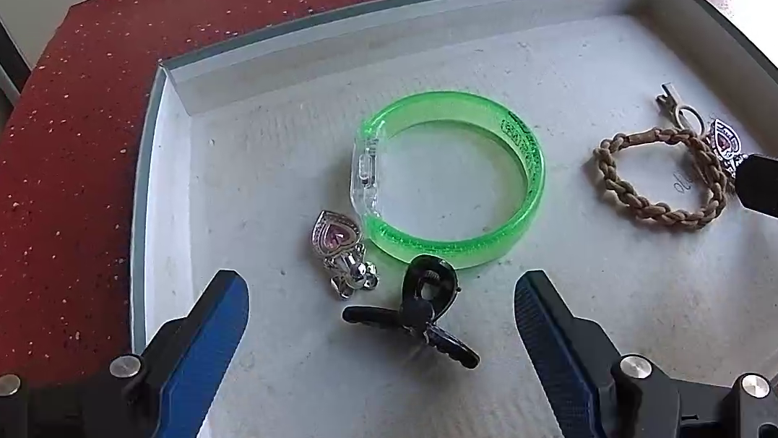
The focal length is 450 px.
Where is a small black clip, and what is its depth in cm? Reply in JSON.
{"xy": [417, 316], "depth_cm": 12.4}
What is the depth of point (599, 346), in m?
0.078
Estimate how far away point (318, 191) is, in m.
0.175
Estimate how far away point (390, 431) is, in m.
0.118
